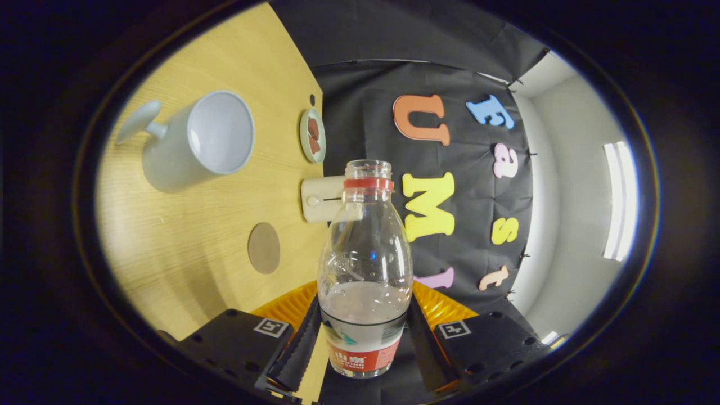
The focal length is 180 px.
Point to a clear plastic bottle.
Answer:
(365,269)

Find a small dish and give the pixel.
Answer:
(313, 135)

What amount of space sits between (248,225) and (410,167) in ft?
2.393

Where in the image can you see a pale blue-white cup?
(205, 137)

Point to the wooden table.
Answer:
(185, 248)

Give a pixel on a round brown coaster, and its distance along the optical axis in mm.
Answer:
(264,248), 287 mm

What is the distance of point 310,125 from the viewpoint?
518mm

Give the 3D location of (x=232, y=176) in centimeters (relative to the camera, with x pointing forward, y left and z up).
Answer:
(22.1, 19.9, 5.5)

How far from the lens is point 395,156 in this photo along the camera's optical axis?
798 mm

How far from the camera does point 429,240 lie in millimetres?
888

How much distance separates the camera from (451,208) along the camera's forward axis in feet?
2.859

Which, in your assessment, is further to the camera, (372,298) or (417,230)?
(417,230)

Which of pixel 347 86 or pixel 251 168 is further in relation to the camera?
pixel 347 86

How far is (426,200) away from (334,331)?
0.829 meters

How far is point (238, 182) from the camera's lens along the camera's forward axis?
23.5 centimetres

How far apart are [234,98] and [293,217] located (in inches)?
14.33

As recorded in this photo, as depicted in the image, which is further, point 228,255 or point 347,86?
point 347,86

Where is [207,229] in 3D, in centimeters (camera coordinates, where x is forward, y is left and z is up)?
(16.3, 19.4, -2.9)

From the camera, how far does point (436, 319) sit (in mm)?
78

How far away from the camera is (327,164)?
0.775 meters

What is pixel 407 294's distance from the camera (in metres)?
0.100

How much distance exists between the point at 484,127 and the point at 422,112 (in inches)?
16.40
